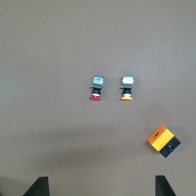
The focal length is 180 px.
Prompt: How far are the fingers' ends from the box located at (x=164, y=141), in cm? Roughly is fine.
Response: The fingertips are 44 cm from the box located at (x=164, y=141).

